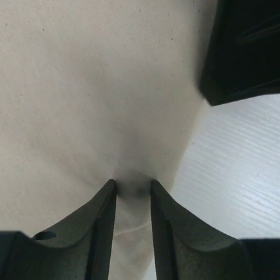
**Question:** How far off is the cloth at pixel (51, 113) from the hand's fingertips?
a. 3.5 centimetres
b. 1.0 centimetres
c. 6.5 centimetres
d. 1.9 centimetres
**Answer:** c

